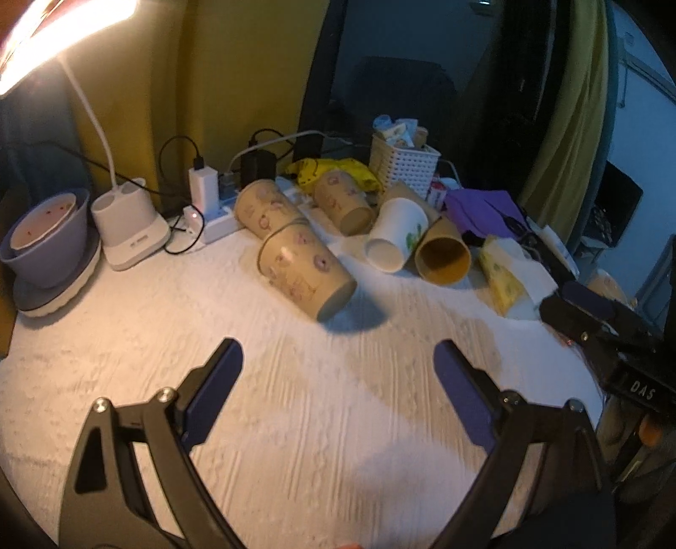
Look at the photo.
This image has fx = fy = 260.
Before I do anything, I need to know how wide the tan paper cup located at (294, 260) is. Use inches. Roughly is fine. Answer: 2 inches
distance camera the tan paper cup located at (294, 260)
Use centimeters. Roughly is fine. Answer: 23 centimeters
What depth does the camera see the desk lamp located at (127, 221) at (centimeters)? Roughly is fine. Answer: 26 centimeters
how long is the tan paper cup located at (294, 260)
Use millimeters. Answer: 95 millimeters
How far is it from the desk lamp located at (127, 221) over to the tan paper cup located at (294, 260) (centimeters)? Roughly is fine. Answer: 25 centimeters
